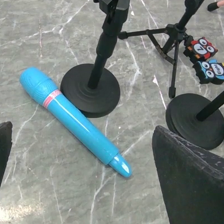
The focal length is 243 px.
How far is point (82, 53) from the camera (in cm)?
49.1
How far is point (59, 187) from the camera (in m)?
0.355
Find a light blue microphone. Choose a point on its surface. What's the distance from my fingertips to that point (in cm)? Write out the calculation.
Where the fingertips would meet: pixel (81, 129), depth ≈ 14.9 cm
Light blue microphone: pixel (75, 121), depth ≈ 37.8 cm
Ahead = object depth - fingertip depth = 37.8 - 14.9 = 22.9 cm
Right of the fingertips ≈ -1.8 cm
Down from the fingertips ≈ 1.5 cm
Straight-line distance = sqrt(ahead^2 + right^2 + down^2) = sqrt(22.9^2 + (-1.8)^2 + 1.5^2) = 23.0 cm
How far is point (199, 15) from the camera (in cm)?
62.7
